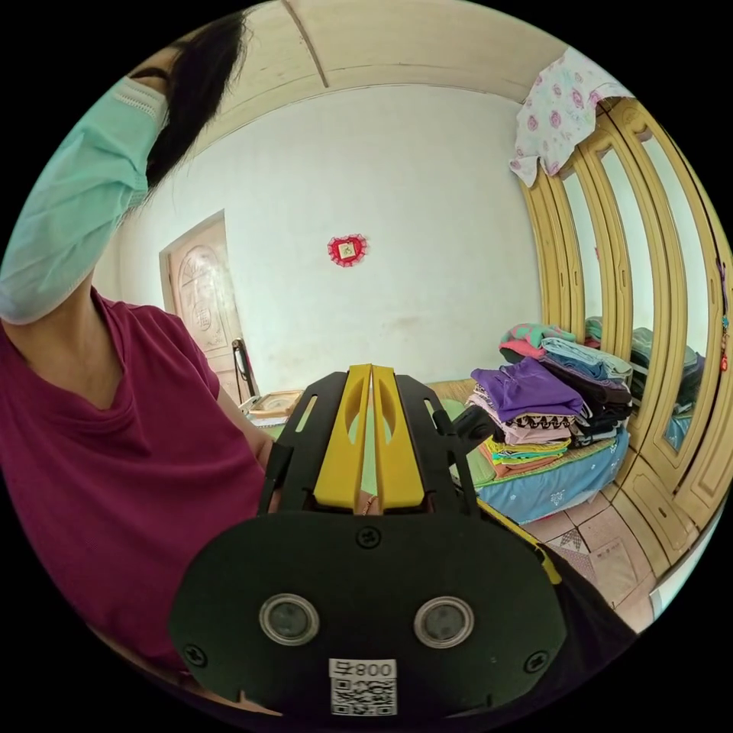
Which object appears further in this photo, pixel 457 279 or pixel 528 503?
pixel 457 279

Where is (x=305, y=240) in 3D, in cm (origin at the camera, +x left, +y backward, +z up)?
(50.0, -145.5, 102.7)

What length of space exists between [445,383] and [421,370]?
0.712ft

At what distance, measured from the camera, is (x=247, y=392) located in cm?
184.2

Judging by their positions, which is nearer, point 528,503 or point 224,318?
point 528,503

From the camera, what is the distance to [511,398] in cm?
62.7

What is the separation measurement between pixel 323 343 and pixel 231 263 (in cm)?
114.7

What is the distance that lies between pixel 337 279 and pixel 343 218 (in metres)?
0.49

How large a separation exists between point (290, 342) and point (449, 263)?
1400 millimetres

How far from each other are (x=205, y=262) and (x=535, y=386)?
275.0 cm

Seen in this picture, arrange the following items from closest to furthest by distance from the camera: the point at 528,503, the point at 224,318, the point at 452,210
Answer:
the point at 528,503
the point at 452,210
the point at 224,318

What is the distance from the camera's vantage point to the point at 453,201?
126.6 centimetres

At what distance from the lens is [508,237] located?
1.29m

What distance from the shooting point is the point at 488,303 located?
4.811 feet

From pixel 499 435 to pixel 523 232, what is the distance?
1692 millimetres

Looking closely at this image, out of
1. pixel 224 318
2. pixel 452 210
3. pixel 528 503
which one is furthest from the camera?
pixel 224 318

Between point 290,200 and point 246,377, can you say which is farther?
point 246,377

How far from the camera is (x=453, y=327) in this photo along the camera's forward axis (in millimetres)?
1547

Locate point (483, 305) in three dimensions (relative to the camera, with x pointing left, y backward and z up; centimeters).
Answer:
(-88.3, -147.6, 51.3)

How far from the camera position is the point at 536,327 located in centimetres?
101.2

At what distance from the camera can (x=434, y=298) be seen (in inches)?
59.10

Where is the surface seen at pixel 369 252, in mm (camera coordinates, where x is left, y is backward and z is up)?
(3, -1448, 888)

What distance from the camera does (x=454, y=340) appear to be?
5.153ft
